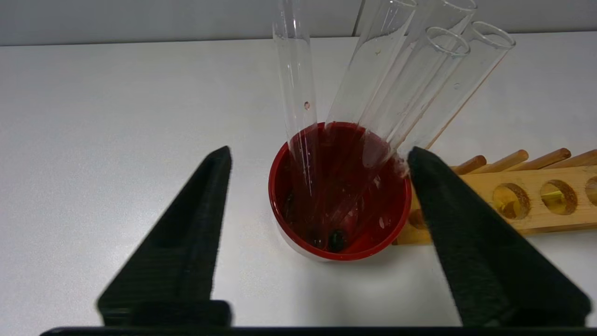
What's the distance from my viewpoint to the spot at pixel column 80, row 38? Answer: The camera is 30.2 centimeters from the spot at pixel column 80, row 38.
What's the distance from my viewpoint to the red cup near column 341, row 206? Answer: The camera is 21.3 centimeters from the red cup near column 341, row 206.
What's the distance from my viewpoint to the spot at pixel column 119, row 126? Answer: The camera is 27.7 centimeters from the spot at pixel column 119, row 126.
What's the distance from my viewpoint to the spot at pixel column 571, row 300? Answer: The camera is 6.3 centimeters from the spot at pixel column 571, row 300.
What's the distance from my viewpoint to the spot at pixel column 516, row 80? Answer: The camera is 31.2 centimeters from the spot at pixel column 516, row 80.
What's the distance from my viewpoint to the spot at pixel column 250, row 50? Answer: The camera is 31.2 centimeters from the spot at pixel column 250, row 50.
